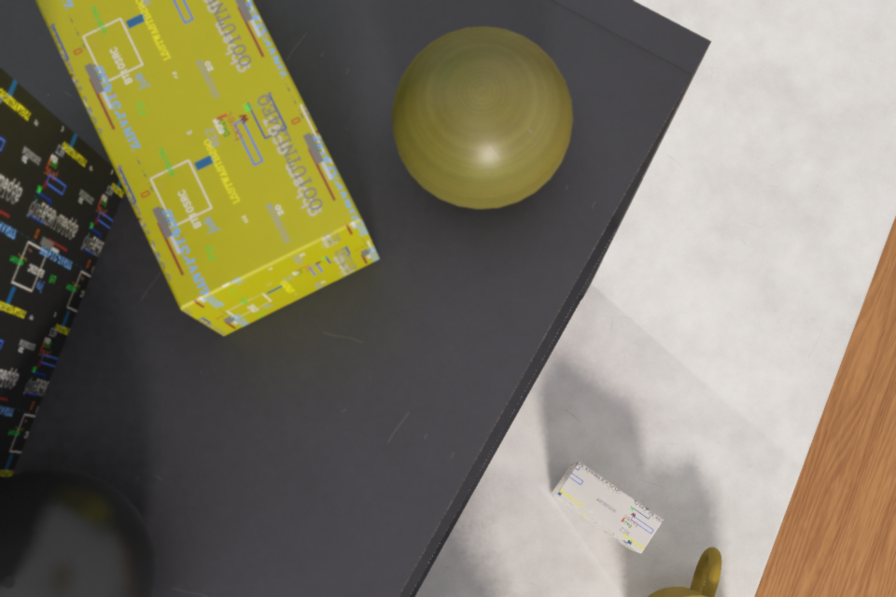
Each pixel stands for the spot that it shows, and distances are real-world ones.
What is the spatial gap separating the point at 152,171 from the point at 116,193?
0.071 meters

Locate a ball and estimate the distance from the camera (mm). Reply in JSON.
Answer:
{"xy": [482, 118], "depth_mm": 440}

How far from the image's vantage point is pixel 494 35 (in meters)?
0.453

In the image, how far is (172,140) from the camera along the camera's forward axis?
17.09 inches

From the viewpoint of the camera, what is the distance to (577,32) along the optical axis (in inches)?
20.13

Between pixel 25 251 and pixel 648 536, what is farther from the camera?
pixel 648 536

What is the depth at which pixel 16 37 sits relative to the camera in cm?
51.8

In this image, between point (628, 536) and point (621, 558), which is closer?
point (628, 536)

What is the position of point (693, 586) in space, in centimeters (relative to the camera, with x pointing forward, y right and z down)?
(102.3, 19.5, 22.9)

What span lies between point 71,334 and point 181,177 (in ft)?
0.338

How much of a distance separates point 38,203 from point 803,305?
0.783m

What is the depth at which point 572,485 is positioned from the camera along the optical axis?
0.980 m

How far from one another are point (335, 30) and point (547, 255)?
0.124 m

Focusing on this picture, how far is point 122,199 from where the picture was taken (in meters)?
0.506

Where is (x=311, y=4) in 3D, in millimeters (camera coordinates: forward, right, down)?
(516, -55, -118)

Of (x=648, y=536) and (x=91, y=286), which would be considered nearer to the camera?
(x=91, y=286)

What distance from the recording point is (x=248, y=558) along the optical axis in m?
0.484

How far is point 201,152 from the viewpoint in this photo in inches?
17.05
